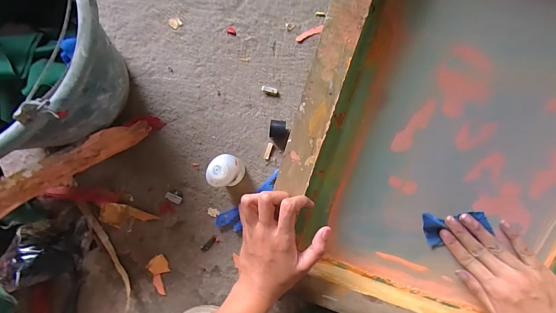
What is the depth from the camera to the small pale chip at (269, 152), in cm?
39.6
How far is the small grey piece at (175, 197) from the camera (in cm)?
39.9
